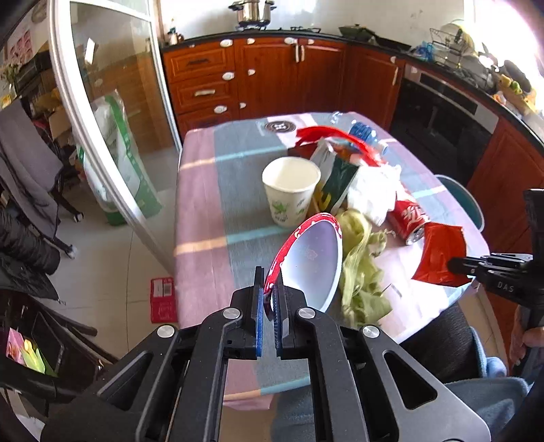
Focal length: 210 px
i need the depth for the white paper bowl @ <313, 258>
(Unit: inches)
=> 5.6 in
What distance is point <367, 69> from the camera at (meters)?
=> 0.970 m
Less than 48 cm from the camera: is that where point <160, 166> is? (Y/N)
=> N
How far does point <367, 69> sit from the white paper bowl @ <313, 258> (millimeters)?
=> 1438 mm
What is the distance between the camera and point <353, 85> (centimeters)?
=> 117.6 cm
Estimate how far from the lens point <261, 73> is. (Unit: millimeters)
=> 1069 mm
